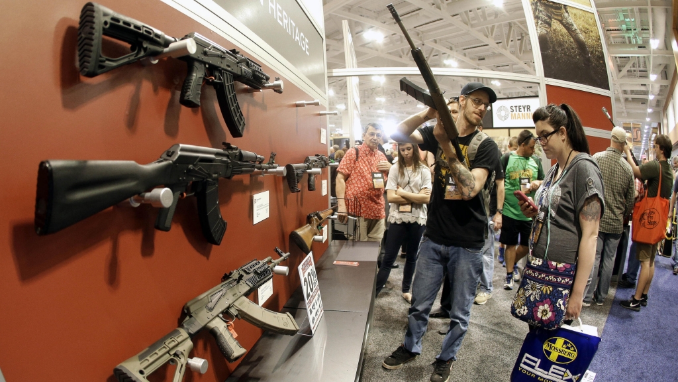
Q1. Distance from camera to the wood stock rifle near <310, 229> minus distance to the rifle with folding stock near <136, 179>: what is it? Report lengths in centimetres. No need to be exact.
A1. 108 centimeters

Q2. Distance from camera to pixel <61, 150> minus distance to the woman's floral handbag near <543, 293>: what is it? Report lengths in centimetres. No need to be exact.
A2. -70 centimeters

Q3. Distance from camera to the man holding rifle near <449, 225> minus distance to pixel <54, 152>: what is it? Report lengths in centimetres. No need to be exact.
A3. 98 centimeters

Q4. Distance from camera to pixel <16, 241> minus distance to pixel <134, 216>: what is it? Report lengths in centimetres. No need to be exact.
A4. -19 centimeters

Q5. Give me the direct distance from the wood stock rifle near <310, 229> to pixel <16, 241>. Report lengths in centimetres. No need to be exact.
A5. 128 centimeters

